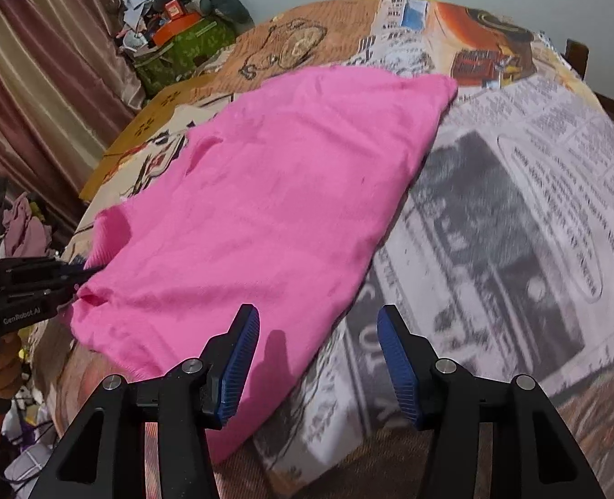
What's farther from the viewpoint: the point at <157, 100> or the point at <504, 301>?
point at <157, 100>

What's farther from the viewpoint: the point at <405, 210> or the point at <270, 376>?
point at <405, 210>

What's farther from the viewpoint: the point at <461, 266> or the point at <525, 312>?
point at <461, 266>

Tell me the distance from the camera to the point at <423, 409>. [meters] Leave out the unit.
0.06

